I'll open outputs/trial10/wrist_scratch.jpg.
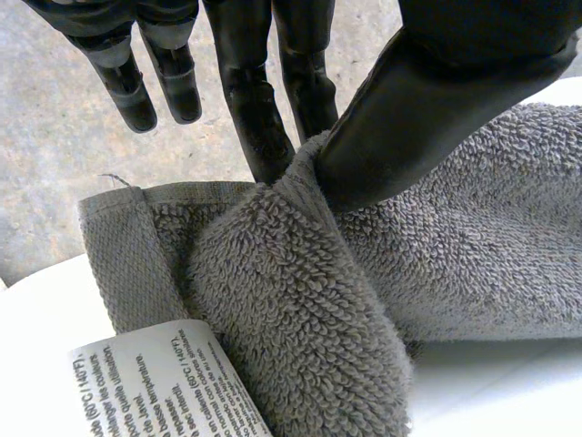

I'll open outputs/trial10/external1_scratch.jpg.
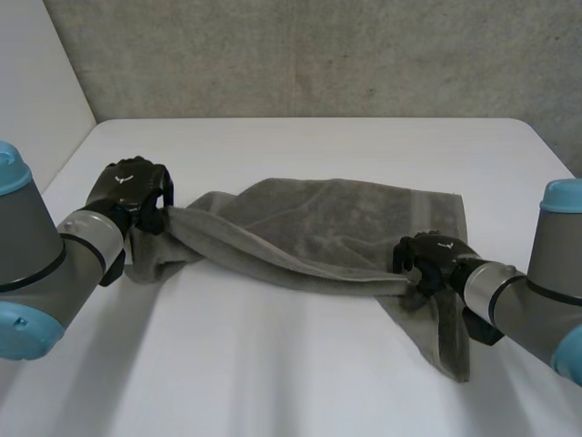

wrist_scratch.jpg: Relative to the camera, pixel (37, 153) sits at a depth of 22 in.
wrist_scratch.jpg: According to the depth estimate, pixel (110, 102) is 22 in from the camera.
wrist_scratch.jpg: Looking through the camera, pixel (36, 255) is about 24 in away.
